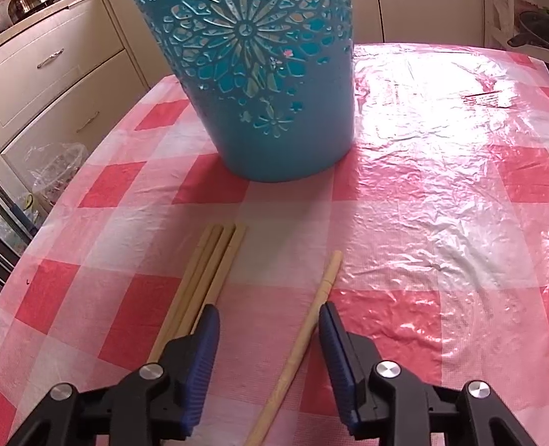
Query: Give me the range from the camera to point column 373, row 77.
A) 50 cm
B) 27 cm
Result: B) 27 cm
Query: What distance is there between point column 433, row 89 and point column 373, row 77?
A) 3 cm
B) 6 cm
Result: B) 6 cm
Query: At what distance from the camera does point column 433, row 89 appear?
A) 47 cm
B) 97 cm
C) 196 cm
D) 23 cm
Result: D) 23 cm
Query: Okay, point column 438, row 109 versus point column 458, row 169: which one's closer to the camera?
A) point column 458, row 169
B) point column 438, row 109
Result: A) point column 458, row 169
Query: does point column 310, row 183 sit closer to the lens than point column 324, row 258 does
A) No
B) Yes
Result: A) No
